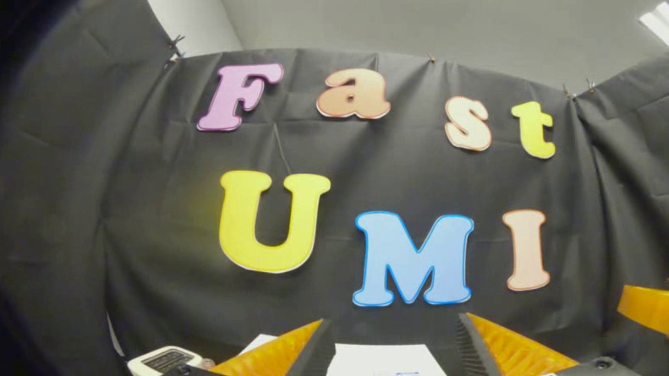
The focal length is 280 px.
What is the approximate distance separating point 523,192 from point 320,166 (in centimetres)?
73.7

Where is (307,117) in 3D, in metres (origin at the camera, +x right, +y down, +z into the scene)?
(-0.104, -0.284, 0.930)

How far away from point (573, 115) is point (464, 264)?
1057mm

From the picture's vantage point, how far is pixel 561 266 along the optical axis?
674 millimetres

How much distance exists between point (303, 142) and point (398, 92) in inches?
16.85

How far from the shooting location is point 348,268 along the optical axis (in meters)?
0.751

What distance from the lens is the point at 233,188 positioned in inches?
32.19

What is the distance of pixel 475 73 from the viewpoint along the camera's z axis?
1024 mm

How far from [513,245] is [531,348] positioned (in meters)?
0.839

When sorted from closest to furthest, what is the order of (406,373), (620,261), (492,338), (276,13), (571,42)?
(492,338) → (406,373) → (620,261) → (571,42) → (276,13)

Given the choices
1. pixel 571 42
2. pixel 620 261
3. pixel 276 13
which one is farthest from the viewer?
pixel 276 13

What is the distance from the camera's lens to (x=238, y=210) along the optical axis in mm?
789

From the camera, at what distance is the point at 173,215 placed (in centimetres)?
77.2

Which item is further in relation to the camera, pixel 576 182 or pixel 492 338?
pixel 576 182

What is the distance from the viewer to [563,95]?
977 millimetres

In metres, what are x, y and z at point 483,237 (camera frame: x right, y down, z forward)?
(0.474, 0.183, 0.760)

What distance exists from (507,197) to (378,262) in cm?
52.4

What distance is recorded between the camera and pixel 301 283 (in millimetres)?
732

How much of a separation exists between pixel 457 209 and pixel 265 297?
0.671 meters

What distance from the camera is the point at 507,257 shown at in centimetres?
72.6

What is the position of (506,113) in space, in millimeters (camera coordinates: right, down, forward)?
(707, -376, 938)

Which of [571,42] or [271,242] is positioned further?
[571,42]

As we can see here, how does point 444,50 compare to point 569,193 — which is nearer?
point 569,193
